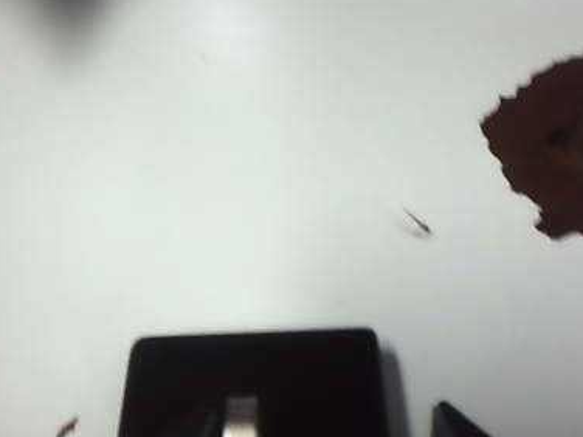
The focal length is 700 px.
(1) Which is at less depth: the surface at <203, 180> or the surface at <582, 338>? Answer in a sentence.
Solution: The surface at <203, 180> and the surface at <582, 338> differ in depth, and the closer of them is the surface at <582, 338>.
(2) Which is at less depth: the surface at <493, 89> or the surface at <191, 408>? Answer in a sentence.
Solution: The surface at <493, 89> and the surface at <191, 408> differ in depth, and the closer of them is the surface at <191, 408>.
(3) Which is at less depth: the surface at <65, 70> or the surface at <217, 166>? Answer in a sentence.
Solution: The surface at <65, 70> and the surface at <217, 166> differ in depth, and the closer of them is the surface at <217, 166>.
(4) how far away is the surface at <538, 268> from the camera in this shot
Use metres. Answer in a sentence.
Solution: The surface at <538, 268> has a depth from the camera of 0.173 m.
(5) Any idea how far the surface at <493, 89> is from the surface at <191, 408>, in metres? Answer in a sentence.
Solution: The vector from the surface at <493, 89> to the surface at <191, 408> has a length of 0.144 m.
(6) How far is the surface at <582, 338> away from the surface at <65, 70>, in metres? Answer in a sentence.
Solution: Between the surface at <582, 338> and the surface at <65, 70>, the distance is 0.175 m.
